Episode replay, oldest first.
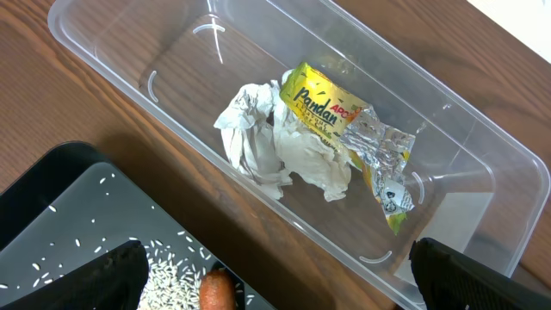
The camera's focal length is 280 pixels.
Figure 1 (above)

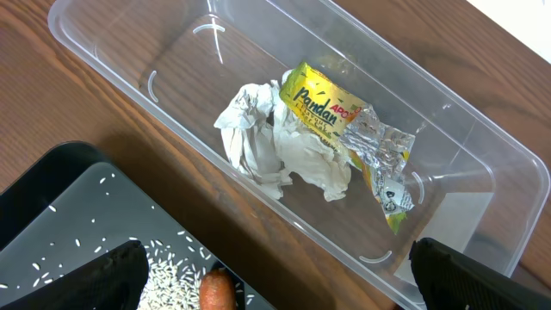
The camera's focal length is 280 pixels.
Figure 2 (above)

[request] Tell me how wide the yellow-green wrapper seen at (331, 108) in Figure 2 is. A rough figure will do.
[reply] About 65 mm
